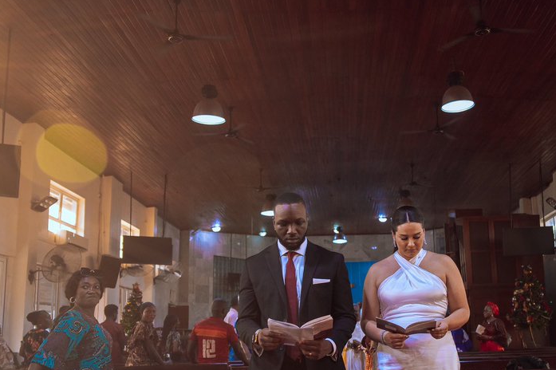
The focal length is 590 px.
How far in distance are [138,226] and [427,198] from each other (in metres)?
8.59

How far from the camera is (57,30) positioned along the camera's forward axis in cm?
797

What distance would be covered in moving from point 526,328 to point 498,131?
4855 millimetres

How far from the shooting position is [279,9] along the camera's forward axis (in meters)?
7.39

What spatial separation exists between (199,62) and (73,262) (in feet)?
14.8

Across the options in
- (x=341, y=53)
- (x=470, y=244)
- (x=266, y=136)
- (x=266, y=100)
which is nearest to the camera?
(x=341, y=53)

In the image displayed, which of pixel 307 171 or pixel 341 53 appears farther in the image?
pixel 307 171

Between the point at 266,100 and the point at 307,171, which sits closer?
the point at 266,100

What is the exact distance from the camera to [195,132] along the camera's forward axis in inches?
468

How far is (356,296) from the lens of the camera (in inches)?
1000

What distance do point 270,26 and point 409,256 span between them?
5304mm

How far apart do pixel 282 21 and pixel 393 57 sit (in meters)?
1.85

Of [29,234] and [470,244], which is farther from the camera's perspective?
[470,244]

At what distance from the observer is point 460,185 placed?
1590 centimetres

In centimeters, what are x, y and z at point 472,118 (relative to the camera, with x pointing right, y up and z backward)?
(368, 126, -1090)

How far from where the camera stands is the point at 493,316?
26.7 ft

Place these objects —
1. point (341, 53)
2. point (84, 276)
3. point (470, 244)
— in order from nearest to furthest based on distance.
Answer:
point (84, 276)
point (341, 53)
point (470, 244)

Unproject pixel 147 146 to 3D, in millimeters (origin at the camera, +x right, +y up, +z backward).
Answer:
(-2659, 770, -12703)

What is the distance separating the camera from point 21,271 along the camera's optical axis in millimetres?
10916

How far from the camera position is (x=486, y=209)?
1940 centimetres

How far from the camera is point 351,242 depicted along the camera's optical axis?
23806 mm

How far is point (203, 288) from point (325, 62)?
47.2 feet

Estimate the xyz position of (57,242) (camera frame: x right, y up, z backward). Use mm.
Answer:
(-4335, -1167, -12261)
